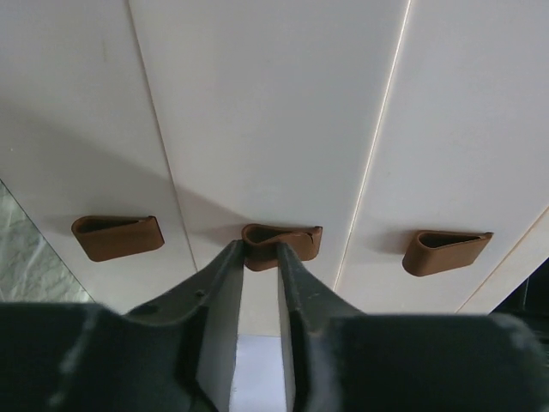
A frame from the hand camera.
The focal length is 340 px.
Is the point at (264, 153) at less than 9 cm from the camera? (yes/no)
No.

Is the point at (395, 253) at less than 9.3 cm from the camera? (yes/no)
No.

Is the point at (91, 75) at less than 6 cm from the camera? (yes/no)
No.

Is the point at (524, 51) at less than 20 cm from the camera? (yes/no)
Yes.

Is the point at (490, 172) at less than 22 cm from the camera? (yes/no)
Yes.

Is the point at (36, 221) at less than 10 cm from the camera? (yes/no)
No.

